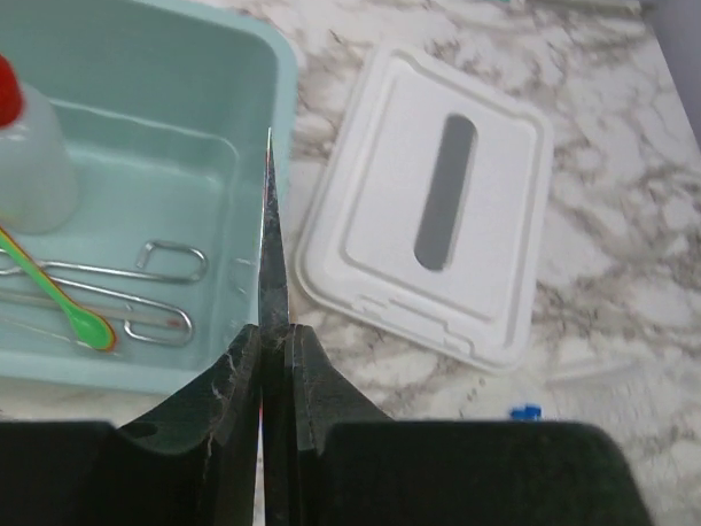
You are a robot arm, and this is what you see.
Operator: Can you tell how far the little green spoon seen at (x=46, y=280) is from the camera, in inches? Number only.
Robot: 12.2
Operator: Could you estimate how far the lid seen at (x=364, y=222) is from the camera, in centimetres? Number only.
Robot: 41.9
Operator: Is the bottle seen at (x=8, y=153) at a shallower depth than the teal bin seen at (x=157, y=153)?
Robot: yes
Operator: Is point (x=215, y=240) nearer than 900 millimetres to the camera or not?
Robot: yes
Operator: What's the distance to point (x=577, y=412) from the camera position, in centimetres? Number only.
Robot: 45.2
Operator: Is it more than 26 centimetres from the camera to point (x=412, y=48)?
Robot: yes
